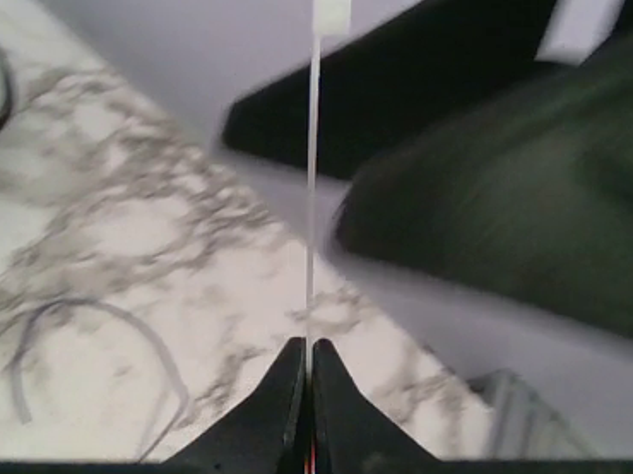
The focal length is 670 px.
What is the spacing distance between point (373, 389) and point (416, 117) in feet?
1.351

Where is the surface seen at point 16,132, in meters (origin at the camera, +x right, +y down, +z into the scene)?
(-0.229, -0.079, 0.514)

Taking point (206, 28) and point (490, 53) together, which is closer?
point (490, 53)

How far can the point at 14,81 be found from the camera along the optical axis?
50.9cm

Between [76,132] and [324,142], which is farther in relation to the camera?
[76,132]

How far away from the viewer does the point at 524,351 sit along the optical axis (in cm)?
69.5

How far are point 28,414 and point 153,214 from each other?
209 mm

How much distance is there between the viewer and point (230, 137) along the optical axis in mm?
158

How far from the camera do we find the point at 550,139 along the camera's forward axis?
0.302ft

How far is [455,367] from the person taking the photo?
727 mm

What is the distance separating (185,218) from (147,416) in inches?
7.69

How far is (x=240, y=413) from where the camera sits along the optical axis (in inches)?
3.92

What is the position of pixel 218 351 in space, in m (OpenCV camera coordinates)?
(-0.071, 0.083, 0.483)

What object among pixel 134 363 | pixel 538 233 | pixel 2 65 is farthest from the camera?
pixel 2 65

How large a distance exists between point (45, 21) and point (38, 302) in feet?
1.091

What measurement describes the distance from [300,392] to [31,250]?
386 millimetres

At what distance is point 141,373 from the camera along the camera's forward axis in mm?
432

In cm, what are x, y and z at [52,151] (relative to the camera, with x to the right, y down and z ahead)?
(-20.5, -6.6, 52.3)

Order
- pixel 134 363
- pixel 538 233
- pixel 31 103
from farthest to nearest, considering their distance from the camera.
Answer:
pixel 31 103, pixel 134 363, pixel 538 233

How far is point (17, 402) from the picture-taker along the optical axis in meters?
0.371

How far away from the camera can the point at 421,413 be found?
0.568 metres

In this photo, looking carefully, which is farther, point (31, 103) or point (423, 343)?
point (423, 343)
